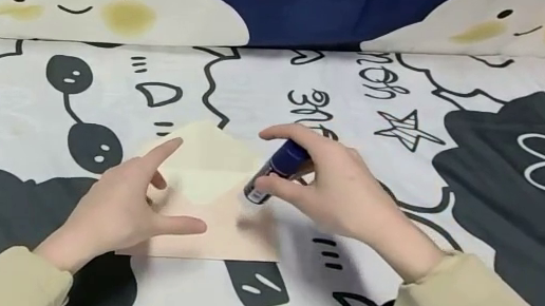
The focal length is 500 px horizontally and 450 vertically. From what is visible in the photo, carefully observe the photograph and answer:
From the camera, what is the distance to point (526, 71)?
31.09 inches

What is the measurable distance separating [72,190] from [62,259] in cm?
19.9

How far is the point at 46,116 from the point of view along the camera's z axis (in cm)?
59.4

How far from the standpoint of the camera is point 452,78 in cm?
75.8

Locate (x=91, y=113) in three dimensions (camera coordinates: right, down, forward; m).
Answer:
(-0.227, -0.053, 0.609)

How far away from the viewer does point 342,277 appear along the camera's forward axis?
0.537 metres

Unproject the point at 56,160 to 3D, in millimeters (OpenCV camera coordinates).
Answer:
(-247, 12, 558)

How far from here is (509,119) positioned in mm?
724

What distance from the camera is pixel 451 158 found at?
662mm

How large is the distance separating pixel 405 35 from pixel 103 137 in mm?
473

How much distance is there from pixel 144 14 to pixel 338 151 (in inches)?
15.29

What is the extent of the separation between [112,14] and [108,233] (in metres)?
0.392

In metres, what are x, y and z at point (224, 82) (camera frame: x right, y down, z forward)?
(-0.065, -0.107, 0.685)

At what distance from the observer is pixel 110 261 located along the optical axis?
49.9cm

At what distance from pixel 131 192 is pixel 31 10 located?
38.3 centimetres

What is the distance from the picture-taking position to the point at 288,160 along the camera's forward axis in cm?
43.8

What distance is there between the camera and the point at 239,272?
20.50 inches
